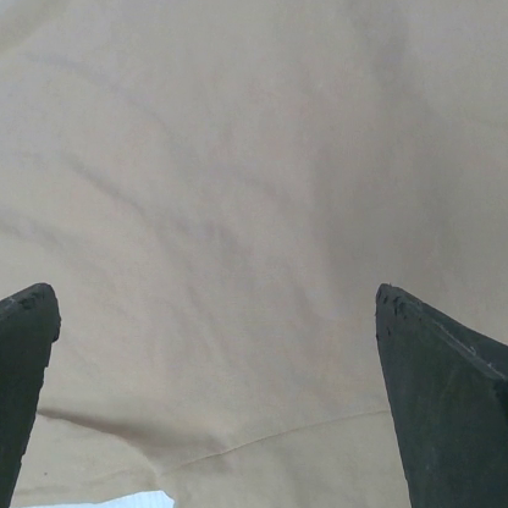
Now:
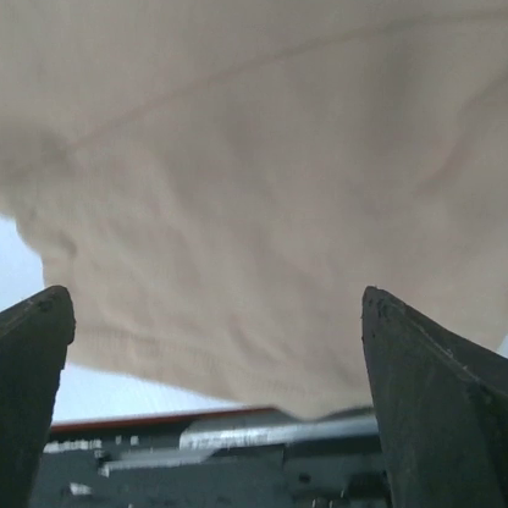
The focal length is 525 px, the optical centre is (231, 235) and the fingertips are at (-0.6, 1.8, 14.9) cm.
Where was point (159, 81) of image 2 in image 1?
[297, 415]
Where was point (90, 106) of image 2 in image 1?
[247, 425]
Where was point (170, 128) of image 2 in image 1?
[300, 449]
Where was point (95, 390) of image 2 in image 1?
out of view
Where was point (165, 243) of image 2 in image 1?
out of view
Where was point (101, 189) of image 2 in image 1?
[243, 488]
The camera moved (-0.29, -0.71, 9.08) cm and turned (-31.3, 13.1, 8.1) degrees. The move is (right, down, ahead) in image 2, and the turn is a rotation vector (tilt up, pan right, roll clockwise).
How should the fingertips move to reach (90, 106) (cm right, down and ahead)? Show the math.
In image 1: (247, 425)
Lens distortion: small
With the camera's turn undone = (247, 425) rotated by (31.3, -13.1, -8.1) degrees = (130, 134)
Disparity in x = 130 - 90 = 40 px
Pixels from centre = 130 - 231 = -101 px
Depth = (focal length · move right - pixels from centre · move ahead) / disparity = (525 · (-0.29) - (-101) · 9.08) / 40 = (-152.25 - (-917.08)) / 40 = 764.83 / 40 = 19.1 cm
Right of the camera = (x - centre x) · depth / focal length = (90 - 231) · 19.1 / 525 = -5.1 cm
Down from the camera = (y - centre y) · depth / focal length = (106 - 235) · 19.1 / 525 = -4.7 cm
Offset = (right, down, depth) - fingertips = (-5.1, -4.7, 19.1) - (-0.6, 1.8, 14.9) = (-4.5, -6.5, 4.2) cm
Would the fingertips close on that exact spot? no
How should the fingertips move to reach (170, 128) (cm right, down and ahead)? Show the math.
In image 1: (300, 449)
Lens distortion: small, but there's too little parallax to triangulate reliably
Depth by eye ≈ 18.7 cm
Right of the camera = (x - centre x) · depth / focal length = (170 - 231) · 18.7 / 525 = -2.2 cm
Down from the camera = (y - centre y) · depth / focal length = (128 - 235) · 18.7 / 525 = -3.8 cm
Offset = (right, down, depth) - fingertips = (-2.2, -3.8, 18.7) - (-0.6, 1.8, 14.9) = (-1.6, -5.6, 3.8) cm
Would the fingertips close on that exact spot? no
